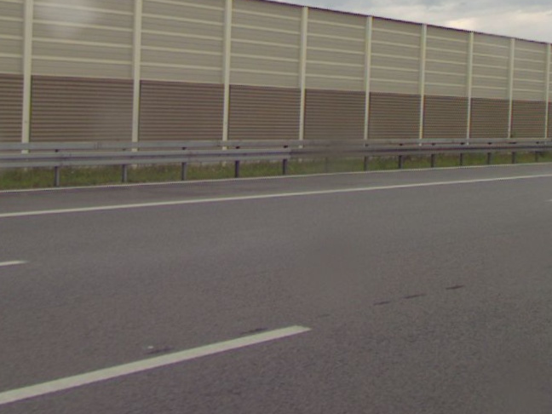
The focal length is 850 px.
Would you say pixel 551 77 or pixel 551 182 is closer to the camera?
pixel 551 182

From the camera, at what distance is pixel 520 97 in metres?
44.2

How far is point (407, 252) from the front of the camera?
32.6ft

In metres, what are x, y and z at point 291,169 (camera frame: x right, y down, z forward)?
(0.43, -1.13, 26.13)

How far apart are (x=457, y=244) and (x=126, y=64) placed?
17.2 meters

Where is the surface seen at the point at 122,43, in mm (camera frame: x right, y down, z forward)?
(-4768, -4866, 25562)

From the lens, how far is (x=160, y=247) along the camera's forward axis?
9992mm

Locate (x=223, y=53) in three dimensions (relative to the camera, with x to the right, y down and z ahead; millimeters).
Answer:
(-1812, -5070, 28843)

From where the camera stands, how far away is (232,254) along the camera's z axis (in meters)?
9.41

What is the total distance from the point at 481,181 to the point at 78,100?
1140 cm

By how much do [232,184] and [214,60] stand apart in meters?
10.0

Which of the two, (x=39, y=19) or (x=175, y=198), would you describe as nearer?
(x=175, y=198)

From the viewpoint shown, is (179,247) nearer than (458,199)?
Yes

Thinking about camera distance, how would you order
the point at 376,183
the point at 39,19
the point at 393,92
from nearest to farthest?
the point at 376,183 < the point at 39,19 < the point at 393,92

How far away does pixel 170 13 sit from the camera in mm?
26922

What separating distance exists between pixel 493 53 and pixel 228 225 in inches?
1295

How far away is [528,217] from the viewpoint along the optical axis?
13.9 m

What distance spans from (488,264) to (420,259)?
2.34 feet

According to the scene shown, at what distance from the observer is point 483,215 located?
14.1 meters

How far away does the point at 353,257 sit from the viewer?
31.2 ft

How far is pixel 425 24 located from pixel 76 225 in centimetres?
2847

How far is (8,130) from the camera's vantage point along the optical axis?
74.7 feet

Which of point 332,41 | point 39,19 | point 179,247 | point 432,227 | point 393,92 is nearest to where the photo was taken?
point 179,247
